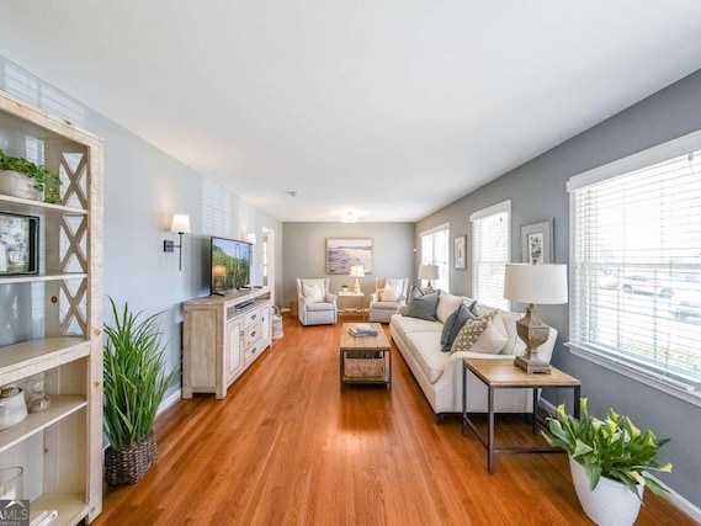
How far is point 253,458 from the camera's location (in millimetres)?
2079

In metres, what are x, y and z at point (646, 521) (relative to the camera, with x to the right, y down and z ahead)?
(1.56, 1.37, 1.63)

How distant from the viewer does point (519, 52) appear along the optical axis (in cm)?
147

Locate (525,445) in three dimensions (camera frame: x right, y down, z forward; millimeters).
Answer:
(1299, 1358, 2285)

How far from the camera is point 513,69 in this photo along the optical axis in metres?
1.61

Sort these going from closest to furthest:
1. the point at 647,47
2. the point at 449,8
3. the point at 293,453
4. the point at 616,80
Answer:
the point at 449,8 < the point at 647,47 < the point at 616,80 < the point at 293,453

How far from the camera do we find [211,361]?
3.00m

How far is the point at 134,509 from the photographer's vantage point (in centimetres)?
164

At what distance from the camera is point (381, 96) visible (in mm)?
1850

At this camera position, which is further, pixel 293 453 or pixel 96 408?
pixel 293 453

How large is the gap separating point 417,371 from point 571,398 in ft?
4.30

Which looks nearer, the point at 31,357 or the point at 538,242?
the point at 31,357

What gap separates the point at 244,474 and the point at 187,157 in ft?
9.07

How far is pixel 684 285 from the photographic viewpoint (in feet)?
5.66

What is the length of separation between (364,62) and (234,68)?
26.6 inches

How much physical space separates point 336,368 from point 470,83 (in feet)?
10.7

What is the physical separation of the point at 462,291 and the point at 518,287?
289 cm

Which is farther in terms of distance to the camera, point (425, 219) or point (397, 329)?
point (425, 219)

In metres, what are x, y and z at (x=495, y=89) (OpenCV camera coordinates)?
(0.85, -1.02, 1.79)

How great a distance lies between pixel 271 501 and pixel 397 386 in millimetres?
1892

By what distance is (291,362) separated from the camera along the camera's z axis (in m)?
4.06

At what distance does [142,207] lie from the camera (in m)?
2.52

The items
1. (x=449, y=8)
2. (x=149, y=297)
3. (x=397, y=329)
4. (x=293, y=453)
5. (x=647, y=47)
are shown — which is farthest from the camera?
(x=397, y=329)
